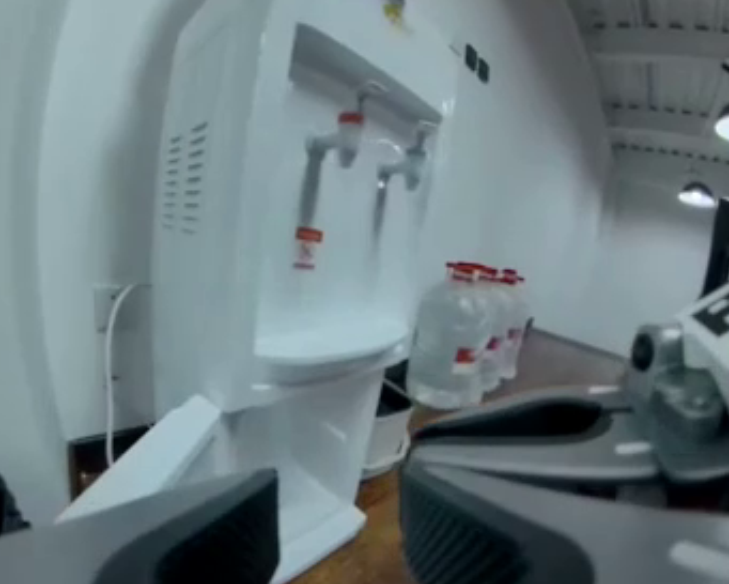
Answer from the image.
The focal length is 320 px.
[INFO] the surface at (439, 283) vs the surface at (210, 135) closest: the surface at (210, 135)
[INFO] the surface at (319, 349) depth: 30.1 centimeters
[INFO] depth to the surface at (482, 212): 139.9 centimeters
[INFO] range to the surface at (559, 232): 236.5 centimeters
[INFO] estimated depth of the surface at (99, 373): 48.0 centimeters
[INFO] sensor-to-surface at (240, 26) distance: 22.6 centimeters
